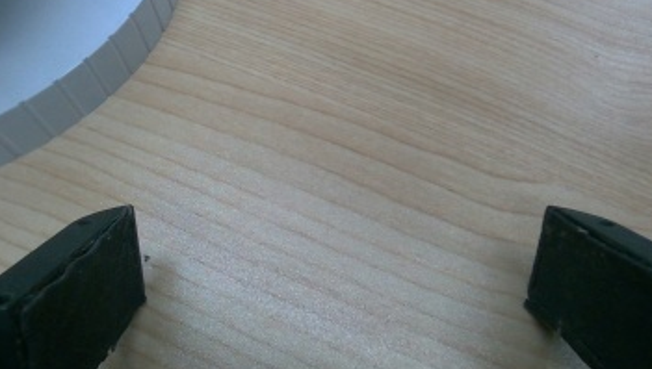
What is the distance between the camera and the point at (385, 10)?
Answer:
Roughly 5.6 in
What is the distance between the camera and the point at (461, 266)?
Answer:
Roughly 4.0 in
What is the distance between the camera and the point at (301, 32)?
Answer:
Roughly 5.4 in
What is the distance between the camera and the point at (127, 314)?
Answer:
Roughly 3.0 in
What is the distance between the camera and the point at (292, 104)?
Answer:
Roughly 4.8 in
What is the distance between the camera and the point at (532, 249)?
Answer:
Roughly 4.1 in
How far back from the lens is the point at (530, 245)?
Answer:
Roughly 4.1 in
